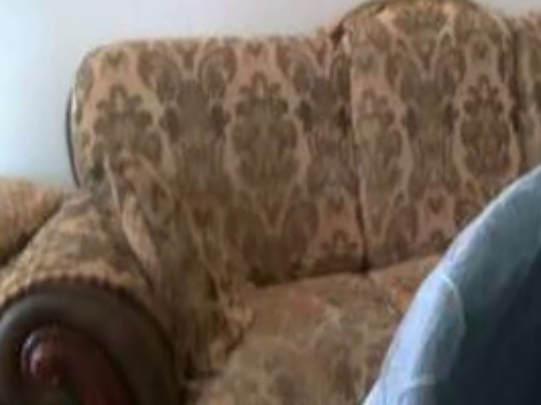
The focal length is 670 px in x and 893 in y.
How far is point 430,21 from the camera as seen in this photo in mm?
1944

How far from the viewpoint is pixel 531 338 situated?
230mm

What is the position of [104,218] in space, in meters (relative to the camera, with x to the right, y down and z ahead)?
(-0.357, 0.028, 1.515)

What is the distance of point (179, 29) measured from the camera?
2087 mm

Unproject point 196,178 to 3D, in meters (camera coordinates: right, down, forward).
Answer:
(-0.193, -0.048, 1.817)

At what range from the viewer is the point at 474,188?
188.9 cm

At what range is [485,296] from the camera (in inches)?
8.40

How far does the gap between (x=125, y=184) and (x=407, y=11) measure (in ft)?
3.263

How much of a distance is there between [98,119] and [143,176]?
0.463 meters

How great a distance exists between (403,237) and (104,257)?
0.889m

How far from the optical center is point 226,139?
1.833 meters

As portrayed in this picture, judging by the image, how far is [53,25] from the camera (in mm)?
2052

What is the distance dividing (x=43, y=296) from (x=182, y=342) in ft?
0.924

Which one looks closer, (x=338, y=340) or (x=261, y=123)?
(x=338, y=340)

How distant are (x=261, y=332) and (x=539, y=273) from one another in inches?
51.26

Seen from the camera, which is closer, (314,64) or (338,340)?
(338,340)

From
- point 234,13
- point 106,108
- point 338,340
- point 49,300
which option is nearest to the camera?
point 49,300

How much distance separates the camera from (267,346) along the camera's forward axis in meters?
1.429

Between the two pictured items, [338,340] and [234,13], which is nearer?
[338,340]

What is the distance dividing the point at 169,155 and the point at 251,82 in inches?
10.61

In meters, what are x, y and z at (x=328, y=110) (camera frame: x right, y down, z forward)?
(0.168, -0.195, 1.891)

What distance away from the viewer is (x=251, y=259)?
1.824 m

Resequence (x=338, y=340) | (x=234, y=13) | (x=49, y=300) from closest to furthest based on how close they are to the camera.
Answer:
(x=49, y=300)
(x=338, y=340)
(x=234, y=13)
